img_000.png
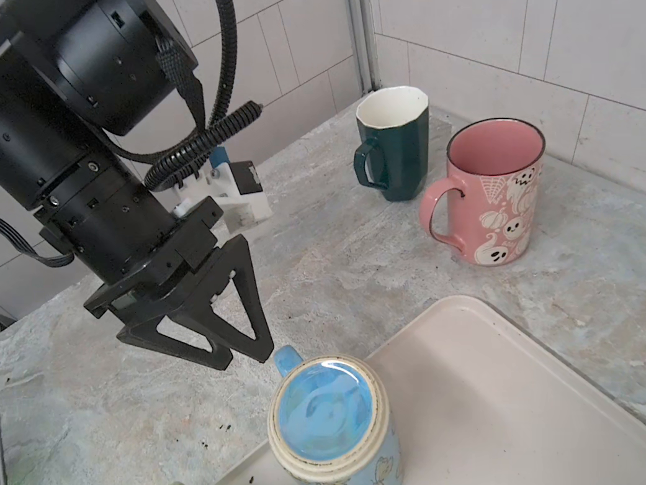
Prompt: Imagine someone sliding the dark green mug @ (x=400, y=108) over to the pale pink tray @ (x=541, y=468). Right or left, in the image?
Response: right

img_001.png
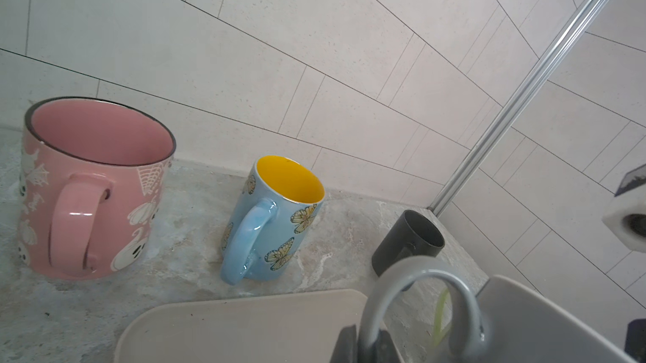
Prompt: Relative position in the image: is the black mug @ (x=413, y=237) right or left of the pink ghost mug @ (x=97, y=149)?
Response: right

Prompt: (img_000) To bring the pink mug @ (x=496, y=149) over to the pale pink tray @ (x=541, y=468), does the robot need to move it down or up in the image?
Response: down

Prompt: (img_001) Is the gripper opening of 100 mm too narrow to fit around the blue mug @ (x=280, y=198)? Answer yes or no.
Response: no

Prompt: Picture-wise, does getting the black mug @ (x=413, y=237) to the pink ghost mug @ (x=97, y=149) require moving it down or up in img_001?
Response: up

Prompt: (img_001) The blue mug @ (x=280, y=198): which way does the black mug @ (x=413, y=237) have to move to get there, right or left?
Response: left

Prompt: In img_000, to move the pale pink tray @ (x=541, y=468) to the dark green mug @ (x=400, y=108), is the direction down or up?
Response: up

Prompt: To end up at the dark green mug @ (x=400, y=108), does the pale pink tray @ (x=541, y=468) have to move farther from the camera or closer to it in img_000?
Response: farther

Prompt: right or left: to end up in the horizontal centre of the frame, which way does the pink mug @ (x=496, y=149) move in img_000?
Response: left

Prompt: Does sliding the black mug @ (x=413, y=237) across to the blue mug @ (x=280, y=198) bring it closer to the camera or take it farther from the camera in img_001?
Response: closer

